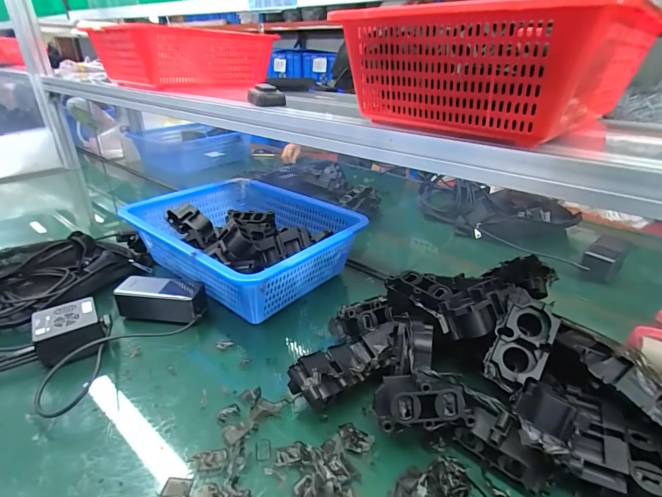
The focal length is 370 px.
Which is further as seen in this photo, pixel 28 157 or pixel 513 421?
pixel 28 157

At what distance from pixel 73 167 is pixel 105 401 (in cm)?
89.3

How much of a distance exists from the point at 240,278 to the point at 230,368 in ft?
0.425

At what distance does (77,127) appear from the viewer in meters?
1.866

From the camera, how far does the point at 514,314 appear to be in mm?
443

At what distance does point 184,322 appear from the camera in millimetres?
584

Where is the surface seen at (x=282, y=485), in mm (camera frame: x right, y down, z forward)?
(-49, 240, 373)

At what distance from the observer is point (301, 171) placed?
1102mm

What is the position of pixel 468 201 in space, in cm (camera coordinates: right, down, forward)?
(38.8, -13.2, 103.8)

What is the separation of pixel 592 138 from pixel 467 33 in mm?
263

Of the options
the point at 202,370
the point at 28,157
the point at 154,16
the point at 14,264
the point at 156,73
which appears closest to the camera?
the point at 202,370

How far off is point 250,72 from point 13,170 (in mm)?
1016

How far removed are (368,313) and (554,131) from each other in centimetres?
32.4

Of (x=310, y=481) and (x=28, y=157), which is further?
(x=28, y=157)

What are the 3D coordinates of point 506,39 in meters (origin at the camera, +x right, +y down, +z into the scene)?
(0.155, -0.184, 0.325)

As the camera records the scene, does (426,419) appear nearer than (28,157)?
Yes

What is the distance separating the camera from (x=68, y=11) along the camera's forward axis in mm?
1361

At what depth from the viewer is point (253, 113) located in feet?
2.006

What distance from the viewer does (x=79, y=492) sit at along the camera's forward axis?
1.190 feet

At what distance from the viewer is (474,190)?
3.462 ft

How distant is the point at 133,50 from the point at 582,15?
865mm

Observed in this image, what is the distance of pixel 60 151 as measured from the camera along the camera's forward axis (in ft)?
4.590

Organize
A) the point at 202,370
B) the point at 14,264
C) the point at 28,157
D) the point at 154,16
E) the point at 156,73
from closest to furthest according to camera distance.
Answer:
the point at 202,370, the point at 14,264, the point at 156,73, the point at 154,16, the point at 28,157
